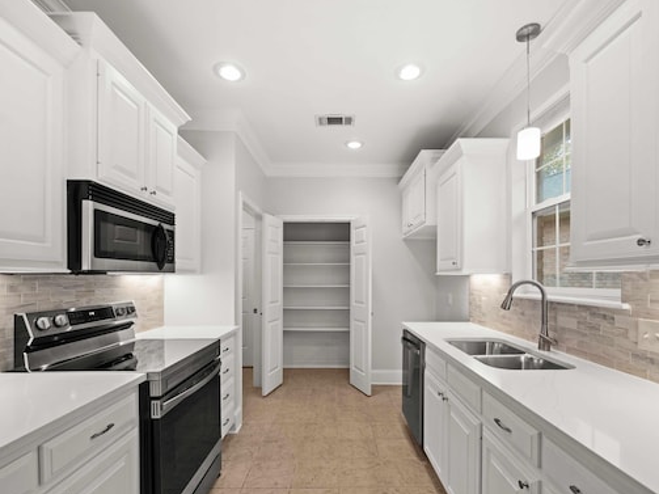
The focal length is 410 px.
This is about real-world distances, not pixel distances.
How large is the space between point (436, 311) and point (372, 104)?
109 inches

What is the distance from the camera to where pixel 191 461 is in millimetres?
2194

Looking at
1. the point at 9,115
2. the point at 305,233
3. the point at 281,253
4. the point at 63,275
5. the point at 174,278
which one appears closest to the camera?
the point at 9,115

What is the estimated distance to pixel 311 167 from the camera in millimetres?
5056

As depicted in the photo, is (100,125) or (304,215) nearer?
(100,125)

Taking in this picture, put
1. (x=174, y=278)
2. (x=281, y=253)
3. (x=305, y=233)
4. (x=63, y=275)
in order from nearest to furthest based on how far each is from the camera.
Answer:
(x=63, y=275)
(x=174, y=278)
(x=281, y=253)
(x=305, y=233)

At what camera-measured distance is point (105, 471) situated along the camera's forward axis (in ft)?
4.92

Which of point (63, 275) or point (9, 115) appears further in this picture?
point (63, 275)

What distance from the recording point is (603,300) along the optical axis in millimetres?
1977

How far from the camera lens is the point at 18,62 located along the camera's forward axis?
1447 mm

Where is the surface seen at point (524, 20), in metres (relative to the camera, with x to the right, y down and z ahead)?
(1.02, -1.19, 2.09)

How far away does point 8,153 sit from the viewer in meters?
1.41

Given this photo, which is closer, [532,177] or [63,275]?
[63,275]

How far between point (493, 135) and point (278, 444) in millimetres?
2952

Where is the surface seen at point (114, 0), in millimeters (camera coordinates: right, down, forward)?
(-1046, -1202, 1969)

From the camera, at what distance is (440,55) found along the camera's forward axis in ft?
8.03

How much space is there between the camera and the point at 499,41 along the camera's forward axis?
7.49 feet

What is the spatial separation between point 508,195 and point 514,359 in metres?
1.16

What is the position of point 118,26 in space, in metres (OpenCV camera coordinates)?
(-1.14, -1.20, 2.20)

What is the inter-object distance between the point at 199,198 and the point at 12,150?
6.28 feet

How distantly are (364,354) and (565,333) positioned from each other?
8.62ft

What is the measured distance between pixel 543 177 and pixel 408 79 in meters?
1.11

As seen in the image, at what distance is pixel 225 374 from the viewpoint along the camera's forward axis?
3060 millimetres
